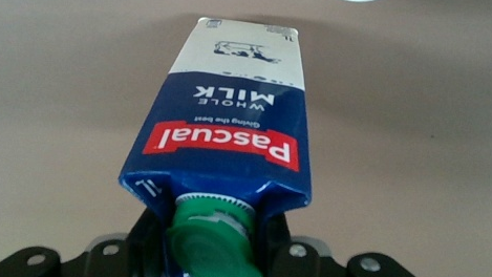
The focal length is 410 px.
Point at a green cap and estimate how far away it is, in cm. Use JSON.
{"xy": [214, 243], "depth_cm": 12.9}
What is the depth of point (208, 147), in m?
0.148
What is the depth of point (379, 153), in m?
0.406
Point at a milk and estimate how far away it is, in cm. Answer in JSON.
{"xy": [227, 127], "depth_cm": 16.1}
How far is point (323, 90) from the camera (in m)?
0.383
